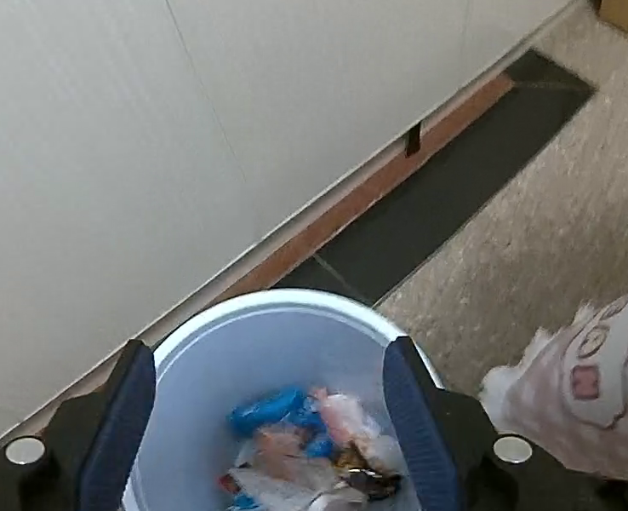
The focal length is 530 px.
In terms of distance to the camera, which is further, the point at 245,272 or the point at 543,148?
the point at 543,148

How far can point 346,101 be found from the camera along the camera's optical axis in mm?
582

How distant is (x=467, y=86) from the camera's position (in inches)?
32.53

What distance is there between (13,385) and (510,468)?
581 millimetres

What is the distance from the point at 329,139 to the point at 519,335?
1.132ft

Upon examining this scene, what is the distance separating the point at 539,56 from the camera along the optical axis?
2.877 ft

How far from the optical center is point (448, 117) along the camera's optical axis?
80.4cm

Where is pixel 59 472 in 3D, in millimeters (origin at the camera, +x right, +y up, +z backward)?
(-40, -36, -73)

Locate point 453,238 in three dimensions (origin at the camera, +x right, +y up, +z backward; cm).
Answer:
(19.6, 2.2, -71.6)

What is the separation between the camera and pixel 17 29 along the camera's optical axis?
0.913ft

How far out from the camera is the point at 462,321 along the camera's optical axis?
65.7cm

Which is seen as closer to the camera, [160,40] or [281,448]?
[160,40]

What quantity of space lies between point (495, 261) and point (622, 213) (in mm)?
230

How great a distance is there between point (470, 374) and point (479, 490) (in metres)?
0.58

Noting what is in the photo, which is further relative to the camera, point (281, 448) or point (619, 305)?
point (281, 448)

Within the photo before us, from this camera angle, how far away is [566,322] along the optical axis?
635 mm

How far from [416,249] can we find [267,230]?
8.32 inches

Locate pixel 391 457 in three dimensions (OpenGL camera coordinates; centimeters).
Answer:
(8.7, -22.1, -54.0)

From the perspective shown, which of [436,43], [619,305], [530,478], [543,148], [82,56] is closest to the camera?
[530,478]

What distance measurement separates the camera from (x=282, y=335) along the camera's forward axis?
45.8cm

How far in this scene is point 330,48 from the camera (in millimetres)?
501

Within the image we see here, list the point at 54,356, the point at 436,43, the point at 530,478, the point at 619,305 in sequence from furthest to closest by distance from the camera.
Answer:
1. the point at 436,43
2. the point at 54,356
3. the point at 619,305
4. the point at 530,478

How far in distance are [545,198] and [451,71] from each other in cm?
23.3
